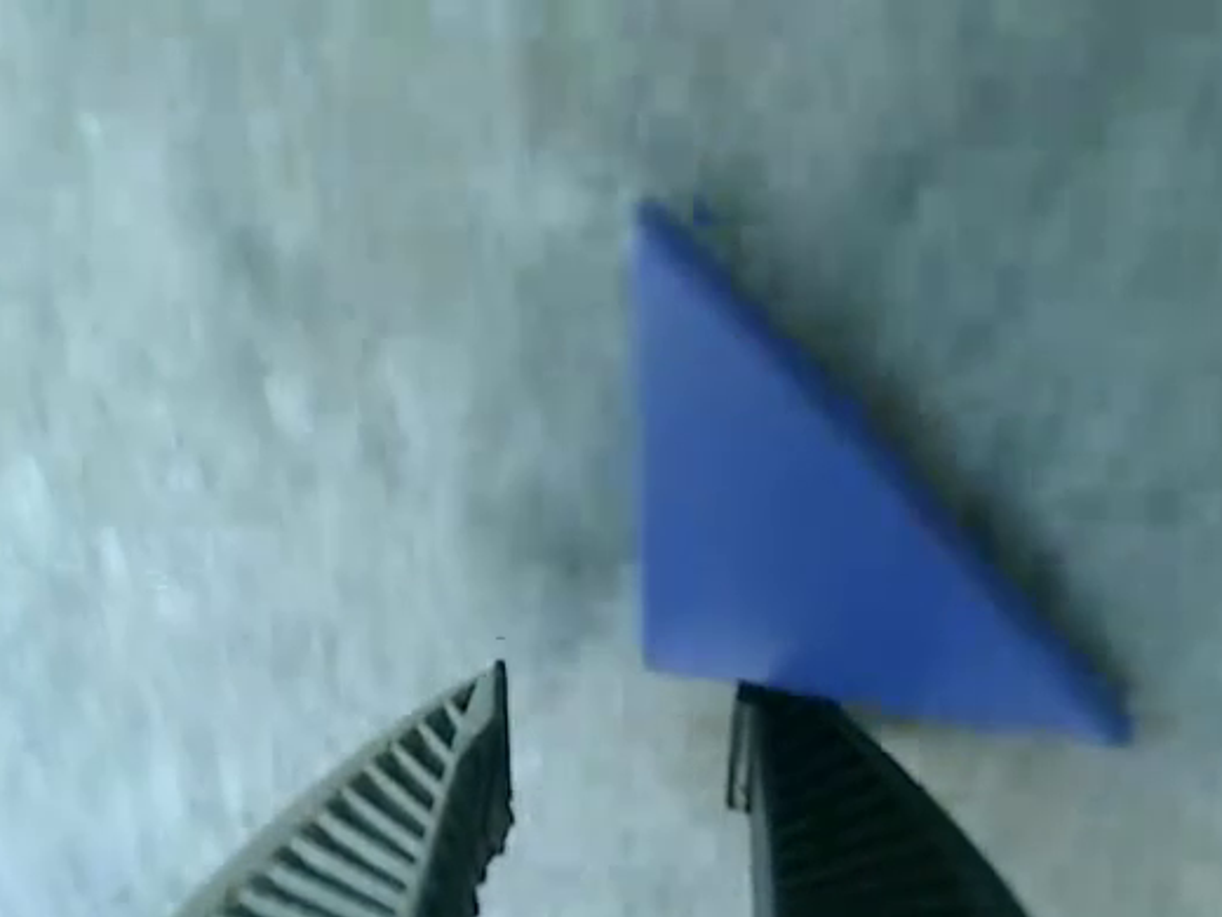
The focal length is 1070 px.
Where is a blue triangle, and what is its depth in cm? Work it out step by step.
Location: (809, 570)
Opposite edges: (664, 670), (899, 459)
Size in the image = sqrt((899 - 664)**2 + (670 - 459)**2) = 316 px
True size ~ 3.8 cm
Depth = focal length * true size / size in the image = 1070 * 3.8 / 316 = 12.9 cm
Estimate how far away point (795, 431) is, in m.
0.11
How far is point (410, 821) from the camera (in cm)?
9.9
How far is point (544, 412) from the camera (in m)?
0.14
